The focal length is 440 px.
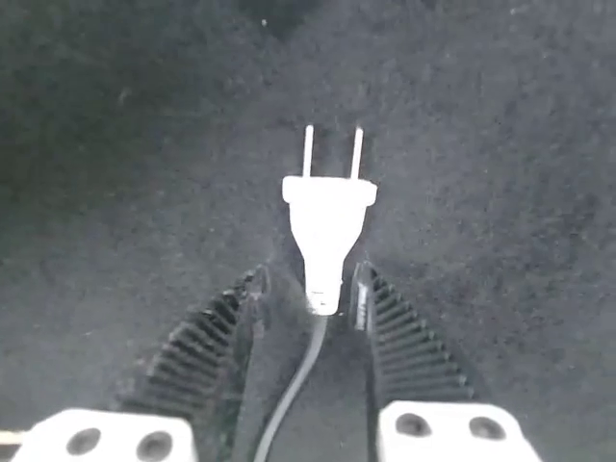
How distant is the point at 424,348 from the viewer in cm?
9.5

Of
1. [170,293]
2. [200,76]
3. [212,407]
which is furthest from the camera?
[170,293]

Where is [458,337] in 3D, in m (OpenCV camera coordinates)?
(0.050, 0.036, 0.142)

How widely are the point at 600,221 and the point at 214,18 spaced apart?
0.399 ft

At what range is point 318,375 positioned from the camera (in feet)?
0.476

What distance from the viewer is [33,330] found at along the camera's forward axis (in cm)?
13.6

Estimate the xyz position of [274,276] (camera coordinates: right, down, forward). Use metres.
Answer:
(-0.008, 0.015, 0.132)

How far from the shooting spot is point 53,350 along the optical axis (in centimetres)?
13.8

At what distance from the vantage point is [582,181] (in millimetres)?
125

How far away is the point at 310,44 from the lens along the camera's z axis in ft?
0.359

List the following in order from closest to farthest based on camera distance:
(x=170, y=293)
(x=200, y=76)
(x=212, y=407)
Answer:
(x=212, y=407)
(x=200, y=76)
(x=170, y=293)

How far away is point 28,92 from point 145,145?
0.031 m

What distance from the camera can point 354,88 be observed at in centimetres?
11.3

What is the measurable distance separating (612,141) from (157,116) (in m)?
0.123

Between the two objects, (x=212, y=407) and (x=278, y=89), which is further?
(x=278, y=89)

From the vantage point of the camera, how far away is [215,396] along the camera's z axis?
0.085 m

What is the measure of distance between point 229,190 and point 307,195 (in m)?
0.024

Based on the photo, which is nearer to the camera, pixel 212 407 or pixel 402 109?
pixel 212 407

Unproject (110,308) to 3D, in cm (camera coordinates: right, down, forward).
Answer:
(-5.9, 2.5, 13.4)

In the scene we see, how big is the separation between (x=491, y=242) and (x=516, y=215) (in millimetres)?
10

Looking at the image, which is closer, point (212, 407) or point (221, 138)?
point (212, 407)

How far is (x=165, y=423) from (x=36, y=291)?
0.082 metres

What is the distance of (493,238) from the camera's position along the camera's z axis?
5.13 inches
